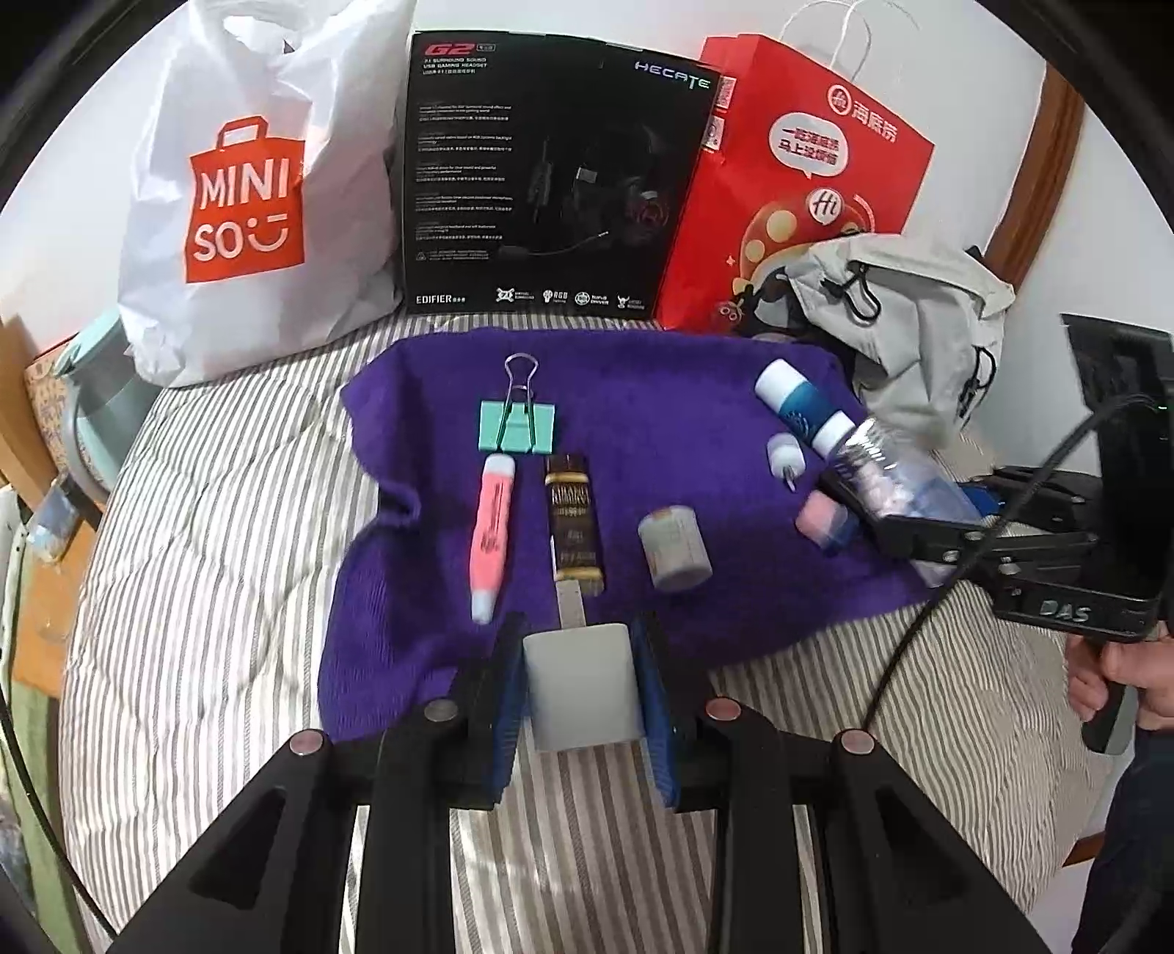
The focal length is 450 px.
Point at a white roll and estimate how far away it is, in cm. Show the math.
Pixel: (673, 549)
Endpoints: (662, 508), (686, 590)
Apparent size = sqrt((686 - 662)^2 + (590 - 508)^2) = 85 px
Physical size ≈ 4.0 cm
Distance = focal length * physical size / apparent size = 450 * 4.0 / 85 = 21.2 cm
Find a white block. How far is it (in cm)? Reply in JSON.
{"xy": [580, 683], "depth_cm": 9.8}
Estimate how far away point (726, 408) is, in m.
0.305
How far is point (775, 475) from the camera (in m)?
0.269
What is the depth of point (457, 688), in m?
0.088
